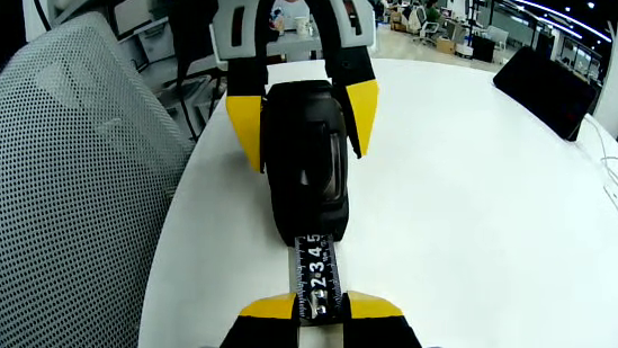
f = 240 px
To fit around the tape measure at pixel (319, 283), the fingers should spread 0.022 m.
